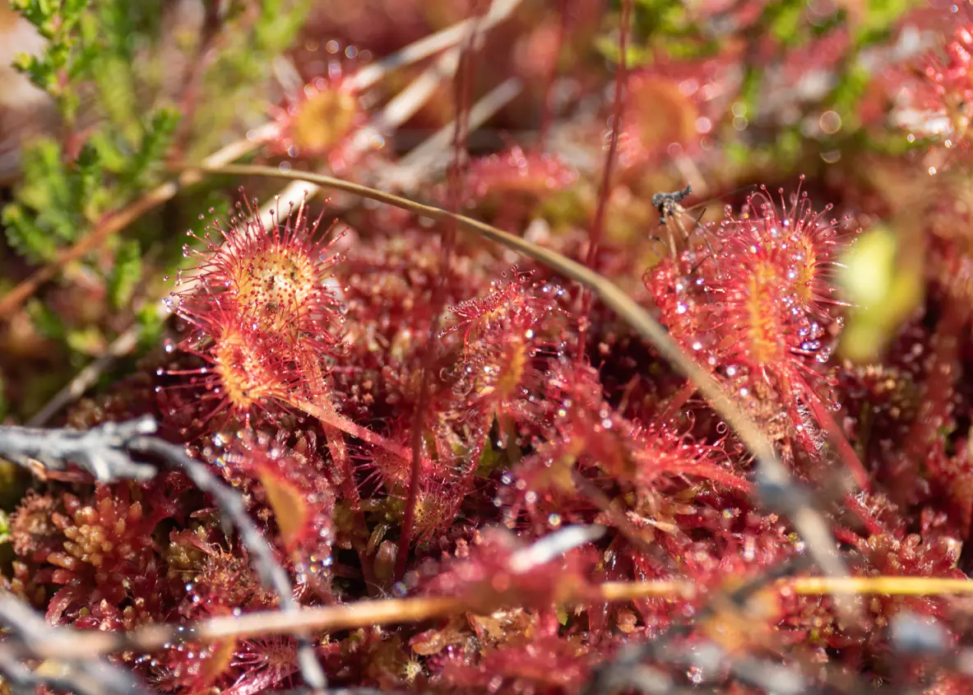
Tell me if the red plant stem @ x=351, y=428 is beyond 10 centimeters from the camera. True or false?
False
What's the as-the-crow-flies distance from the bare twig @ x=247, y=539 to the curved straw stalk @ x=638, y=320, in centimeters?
2.6 centimeters
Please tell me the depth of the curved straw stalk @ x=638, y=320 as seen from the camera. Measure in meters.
0.065 meters
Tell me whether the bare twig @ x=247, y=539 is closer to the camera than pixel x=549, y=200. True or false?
True
